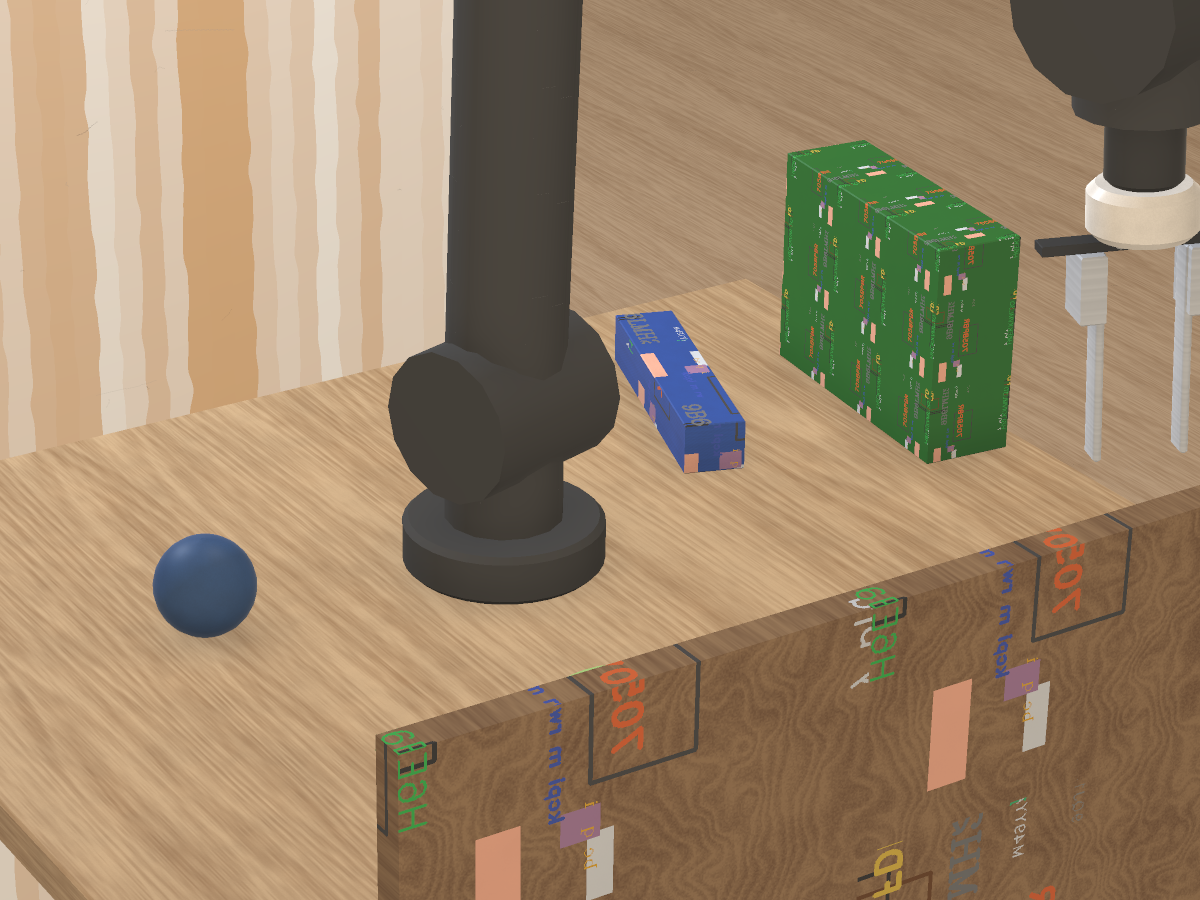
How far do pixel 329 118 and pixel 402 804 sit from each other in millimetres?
1419

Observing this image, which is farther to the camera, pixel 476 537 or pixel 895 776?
pixel 476 537

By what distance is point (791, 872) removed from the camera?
172.6 centimetres

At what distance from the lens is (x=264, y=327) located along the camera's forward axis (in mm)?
2954

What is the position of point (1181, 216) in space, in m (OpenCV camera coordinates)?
(0.313, -0.126, 1.876)

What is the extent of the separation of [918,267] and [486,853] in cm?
93.8

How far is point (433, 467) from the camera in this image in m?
2.277

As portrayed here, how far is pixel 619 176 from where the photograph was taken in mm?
4979

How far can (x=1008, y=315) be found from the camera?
2468 mm

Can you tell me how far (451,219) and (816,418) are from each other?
17.17 inches

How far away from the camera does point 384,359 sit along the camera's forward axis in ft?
9.962

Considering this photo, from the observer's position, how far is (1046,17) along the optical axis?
183.5 cm

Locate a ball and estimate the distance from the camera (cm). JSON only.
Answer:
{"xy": [204, 585], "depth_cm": 220.1}

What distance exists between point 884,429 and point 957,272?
6.12 inches

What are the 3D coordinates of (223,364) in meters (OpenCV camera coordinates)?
(-0.319, -0.072, 2.945)

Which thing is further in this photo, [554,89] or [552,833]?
[554,89]

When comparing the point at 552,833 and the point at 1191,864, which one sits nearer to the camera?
the point at 552,833

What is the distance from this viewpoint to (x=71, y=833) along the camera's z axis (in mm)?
2026
